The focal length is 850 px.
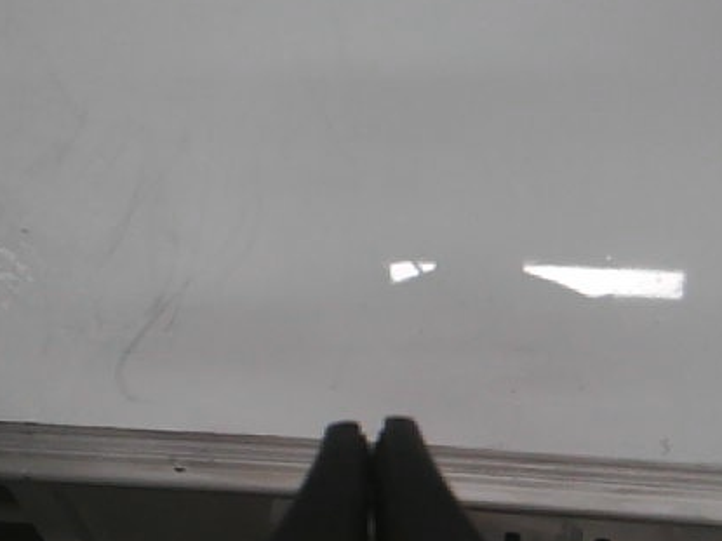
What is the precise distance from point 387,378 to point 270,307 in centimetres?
4.6

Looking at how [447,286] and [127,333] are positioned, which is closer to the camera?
[447,286]

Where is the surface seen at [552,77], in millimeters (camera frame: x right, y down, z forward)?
(59, -60, 263)

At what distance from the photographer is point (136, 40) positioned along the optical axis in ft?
0.935

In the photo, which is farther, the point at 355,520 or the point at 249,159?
the point at 249,159

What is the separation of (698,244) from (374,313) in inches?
4.09

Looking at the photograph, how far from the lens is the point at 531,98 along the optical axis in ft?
0.869

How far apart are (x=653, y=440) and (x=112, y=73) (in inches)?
8.44

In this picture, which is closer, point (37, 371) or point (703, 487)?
point (703, 487)

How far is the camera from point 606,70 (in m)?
0.260

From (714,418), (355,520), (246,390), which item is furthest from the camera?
(246,390)

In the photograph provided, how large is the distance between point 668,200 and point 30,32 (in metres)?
0.217

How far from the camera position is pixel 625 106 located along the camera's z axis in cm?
26.0

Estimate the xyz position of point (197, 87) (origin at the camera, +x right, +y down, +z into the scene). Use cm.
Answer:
(-5.4, -6.1, 28.3)

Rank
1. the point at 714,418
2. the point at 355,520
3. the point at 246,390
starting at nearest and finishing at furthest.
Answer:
the point at 355,520
the point at 714,418
the point at 246,390

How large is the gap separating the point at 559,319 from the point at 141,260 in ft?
0.465

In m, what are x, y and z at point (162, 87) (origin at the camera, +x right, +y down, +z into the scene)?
(-0.066, -0.061, 0.285)

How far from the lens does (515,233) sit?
0.271 m

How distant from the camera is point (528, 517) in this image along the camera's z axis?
281 mm

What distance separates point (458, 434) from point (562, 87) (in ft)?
0.381

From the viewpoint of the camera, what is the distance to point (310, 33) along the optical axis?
27.4 cm

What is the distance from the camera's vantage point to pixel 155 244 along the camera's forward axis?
29.2 cm

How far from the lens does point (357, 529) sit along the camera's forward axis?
0.085m
